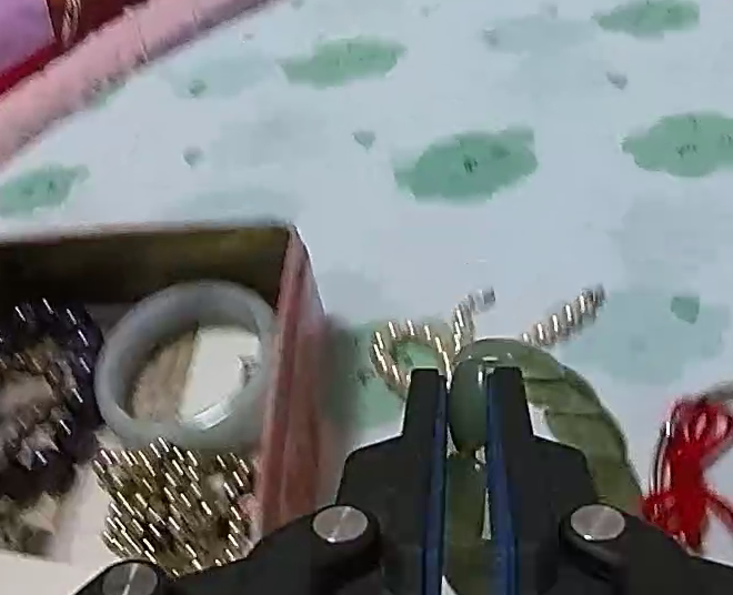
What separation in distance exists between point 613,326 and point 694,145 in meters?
0.11

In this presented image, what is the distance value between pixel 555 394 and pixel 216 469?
4.59 inches

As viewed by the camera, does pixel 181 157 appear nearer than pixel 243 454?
No

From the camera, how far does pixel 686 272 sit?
239mm

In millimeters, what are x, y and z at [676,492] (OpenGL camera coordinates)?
(88, -60, -180)

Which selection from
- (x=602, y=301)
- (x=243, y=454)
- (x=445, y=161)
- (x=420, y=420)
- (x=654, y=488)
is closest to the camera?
(x=420, y=420)

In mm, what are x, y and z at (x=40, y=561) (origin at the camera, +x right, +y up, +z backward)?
(-110, -89, -198)

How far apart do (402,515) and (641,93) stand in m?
0.29

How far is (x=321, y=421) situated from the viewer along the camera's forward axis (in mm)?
225

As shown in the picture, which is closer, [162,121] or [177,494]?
[177,494]

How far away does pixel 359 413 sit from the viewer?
0.751 feet

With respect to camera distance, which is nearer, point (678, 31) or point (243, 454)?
point (243, 454)

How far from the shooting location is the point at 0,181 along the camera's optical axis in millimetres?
352

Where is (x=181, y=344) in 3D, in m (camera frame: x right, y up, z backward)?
(-0.072, -0.019, -0.258)

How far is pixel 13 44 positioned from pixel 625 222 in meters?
0.81

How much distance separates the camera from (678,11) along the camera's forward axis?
0.35 meters

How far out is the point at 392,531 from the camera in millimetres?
84

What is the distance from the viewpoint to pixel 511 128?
313 mm

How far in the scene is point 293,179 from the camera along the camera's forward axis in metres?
0.32

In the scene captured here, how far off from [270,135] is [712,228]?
0.22 metres

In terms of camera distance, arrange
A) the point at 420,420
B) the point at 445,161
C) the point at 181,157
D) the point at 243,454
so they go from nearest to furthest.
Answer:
the point at 420,420, the point at 243,454, the point at 445,161, the point at 181,157

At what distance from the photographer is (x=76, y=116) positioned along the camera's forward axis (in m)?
0.39
